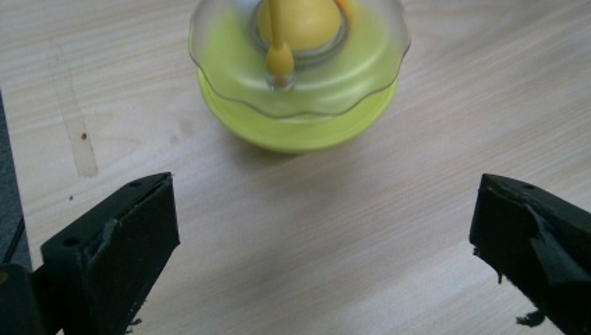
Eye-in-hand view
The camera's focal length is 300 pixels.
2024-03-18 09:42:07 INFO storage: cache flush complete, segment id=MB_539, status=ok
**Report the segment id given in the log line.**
MB_539

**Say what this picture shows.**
A green and yellow round object with a clear, wavy-edged top sits on a pale wooden surface, with two black gripper fingers in the lower corners.

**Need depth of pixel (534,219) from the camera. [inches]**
2.7

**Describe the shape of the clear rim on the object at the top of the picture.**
round with a wavy edge

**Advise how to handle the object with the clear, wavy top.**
Hold it gently by its sturdy base and avoid squeezing the thin clear rim.

